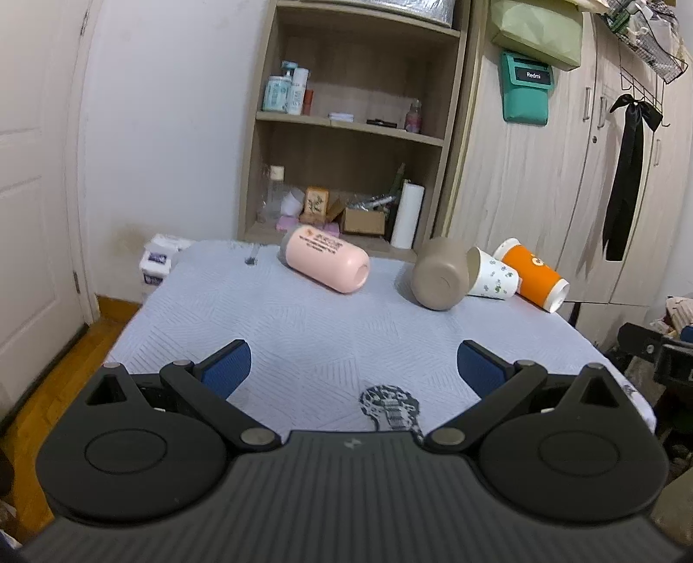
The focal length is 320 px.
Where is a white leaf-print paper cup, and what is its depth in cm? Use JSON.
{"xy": [494, 273], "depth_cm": 44.2}
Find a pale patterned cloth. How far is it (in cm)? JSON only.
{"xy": [312, 328], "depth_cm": 32.2}
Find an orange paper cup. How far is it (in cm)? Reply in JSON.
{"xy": [535, 272], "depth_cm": 47.1}
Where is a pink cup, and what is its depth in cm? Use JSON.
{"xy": [325, 258], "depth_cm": 39.4}
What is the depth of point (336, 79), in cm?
89.8
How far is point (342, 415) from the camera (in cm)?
22.1
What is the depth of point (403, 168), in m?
0.994
